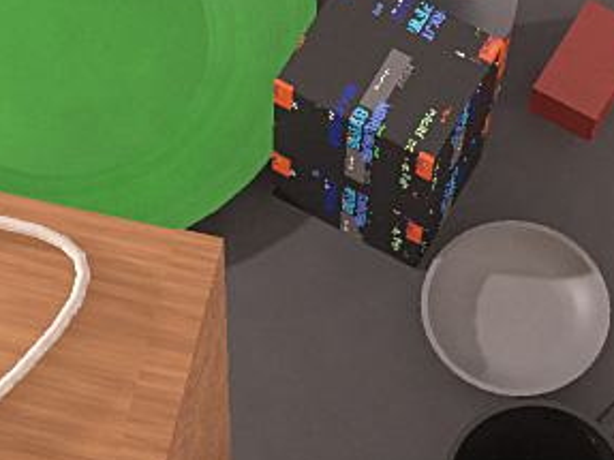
Query: Guess how far the box near (381, 116) is from the lens. (Unit: cm)
Result: 103.2
Query: Tell me the distance between the spot at pixel (294, 142) and the box near (381, 116). (Unit: cm)
Result: 6.4
Query: Let me know the depth of the spot at pixel (465, 234). (Unit: cm)
Result: 112.7
Query: Distance, the spot at pixel (465, 234) to the spot at pixel (103, 277) in cm?
Result: 33.3
Query: Please tell me the depth of the spot at pixel (375, 37) as seen from the camera. (Unit: cm)
Result: 104.8
